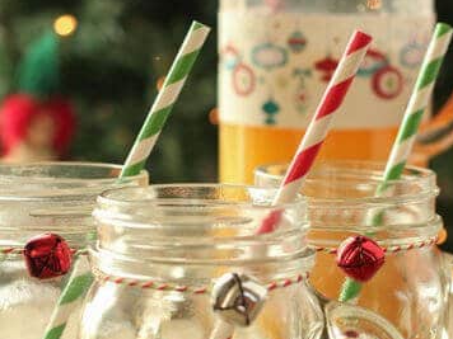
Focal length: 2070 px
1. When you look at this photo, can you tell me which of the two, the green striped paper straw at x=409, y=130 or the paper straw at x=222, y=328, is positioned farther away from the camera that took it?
green striped paper straw
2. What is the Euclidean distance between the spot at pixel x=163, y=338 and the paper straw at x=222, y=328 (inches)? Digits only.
0.9
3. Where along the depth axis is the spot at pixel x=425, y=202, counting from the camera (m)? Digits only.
0.701
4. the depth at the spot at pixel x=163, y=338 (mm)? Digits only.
628
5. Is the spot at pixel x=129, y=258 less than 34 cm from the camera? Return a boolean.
false
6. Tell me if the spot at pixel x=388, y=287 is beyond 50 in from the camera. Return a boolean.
false
